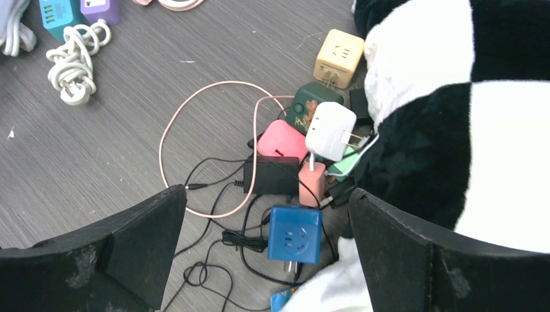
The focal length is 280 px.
Prompt: If the photo is rotated 90 degrees clockwise, which ends up farther left: the pink adapter at <281, 143> or the blue cube socket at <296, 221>? Return JSON.
Response: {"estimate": "the blue cube socket"}

Prompt: Measuring in pixels up from the bottom edge of the photo, is the white plug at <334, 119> at a lesser height than the blue cube socket? Return JSON.
Response: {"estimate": "no"}

Prompt: If a level laser beam moves upward across the image from its bottom, which of the white plug or the black adapter at <277, 169> does it cross first? Return JSON.
Response: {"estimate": "the black adapter"}

